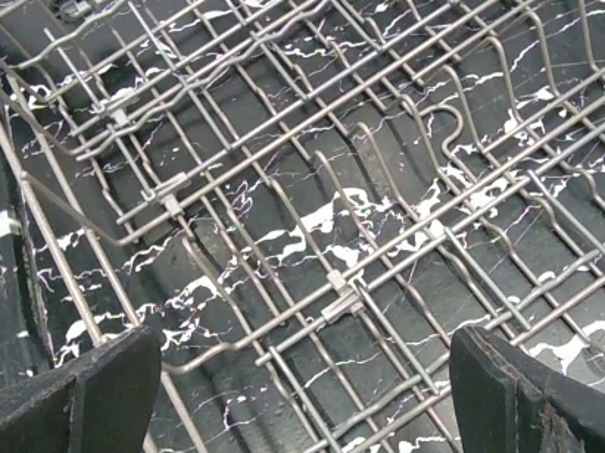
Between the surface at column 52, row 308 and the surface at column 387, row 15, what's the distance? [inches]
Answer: Just about 11.6 in.
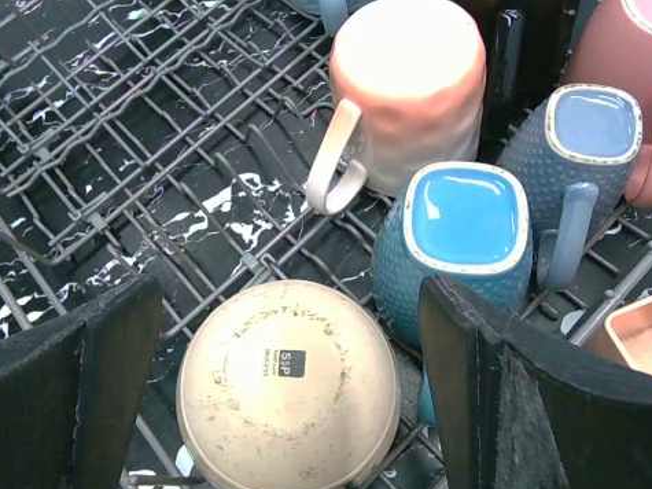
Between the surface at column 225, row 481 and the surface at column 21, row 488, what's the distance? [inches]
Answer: Just about 5.9 in.
